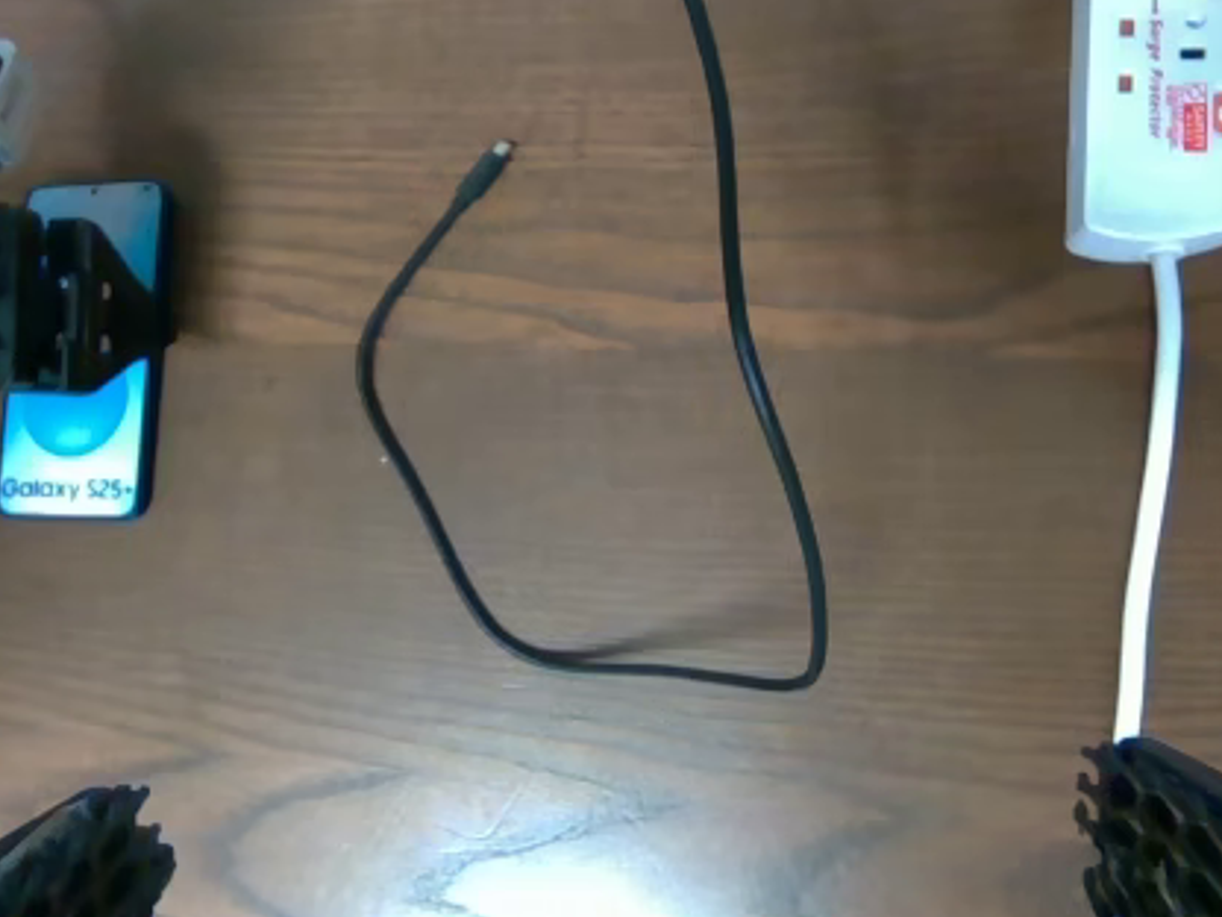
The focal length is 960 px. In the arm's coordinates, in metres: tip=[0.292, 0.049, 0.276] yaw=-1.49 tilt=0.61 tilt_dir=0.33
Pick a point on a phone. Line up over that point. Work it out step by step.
Phone: at (77, 439)
Going straight down, the gripper lands at: (715, 703)
Gap right in the picture ~ -0.279 m
Gap up in the picture ~ 0.111 m
Picture right, in the arm's axes = (cos(yaw), sin(yaw)) = (cos(-1.49), sin(-1.49)) = (0.081, -0.997)
Picture up, in the arm's axes = (-sin(yaw), cos(yaw)) = (0.997, 0.081)
Move = gap right * picture right + gap up * picture up = -0.279 * (0.081, -0.997) + 0.111 * (0.997, 0.081) = (0.088, 0.287) m
New position = tip + move = (0.292, 0.049) + (0.088, 0.287) = (0.380, 0.336) m
Distance to move = sqrt(0.088**2 + 0.287**2) = 0.300 m
Lined up to begin with (within 0.02 m)? 0.300 >= 0.02, so no
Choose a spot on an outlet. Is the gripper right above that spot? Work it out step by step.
Outlet: at (1173, 30)
Going straight down, the gripper lands at: (715, 703)
Gap right in the picture ~ 0.171 m
Gap up in the picture ~ 0.246 m
Picture right, in the arm's axes = (cos(yaw), sin(yaw)) = (cos(-1.49), sin(-1.49)) = (0.081, -0.997)
Picture up, in the arm's axes = (-sin(yaw), cos(yaw)) = (0.997, 0.081)
Move = gap right * picture right + gap up * picture up = 0.171 * (0.081, -0.997) + 0.246 * (0.997, 0.081) = (0.259, -0.151) m
New position = tip + move = (0.292, 0.049) + (0.259, -0.151) = (0.551, -0.102) m
Distance to move = sqrt(0.259**2 + (-0.151)**2) = 0.300 m
Lined up (within 0.02 m)? 0.300 >= 0.02, so no
